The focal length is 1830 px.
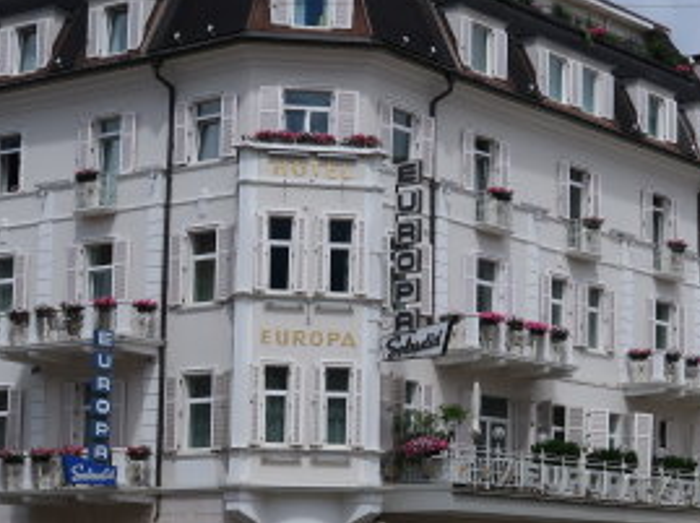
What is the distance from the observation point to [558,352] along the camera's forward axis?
44.5 metres

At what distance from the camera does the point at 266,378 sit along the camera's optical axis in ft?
134

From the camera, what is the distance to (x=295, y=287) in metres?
40.9

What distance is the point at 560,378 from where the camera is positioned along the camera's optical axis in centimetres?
4558

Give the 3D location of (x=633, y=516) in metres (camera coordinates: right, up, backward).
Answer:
(7.06, -6.36, -45.03)

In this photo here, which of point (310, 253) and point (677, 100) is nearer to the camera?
point (310, 253)

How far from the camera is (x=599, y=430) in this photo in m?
46.4

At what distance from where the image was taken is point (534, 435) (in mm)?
44636

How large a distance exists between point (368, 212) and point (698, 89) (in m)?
16.4

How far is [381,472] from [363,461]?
0.63 metres

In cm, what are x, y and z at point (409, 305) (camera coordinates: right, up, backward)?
(133, -98, -4073)

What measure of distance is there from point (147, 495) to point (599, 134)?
1543 centimetres

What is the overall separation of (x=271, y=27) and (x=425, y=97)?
408 cm

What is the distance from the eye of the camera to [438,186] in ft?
143

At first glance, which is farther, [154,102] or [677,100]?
[677,100]

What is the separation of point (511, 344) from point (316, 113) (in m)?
7.07

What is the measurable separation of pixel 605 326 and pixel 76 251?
1365cm

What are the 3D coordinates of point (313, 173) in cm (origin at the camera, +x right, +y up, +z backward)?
(-80, 198, -4148)

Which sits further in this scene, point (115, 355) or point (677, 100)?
point (677, 100)

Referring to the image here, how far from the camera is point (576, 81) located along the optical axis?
48.2 metres

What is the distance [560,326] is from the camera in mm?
46085
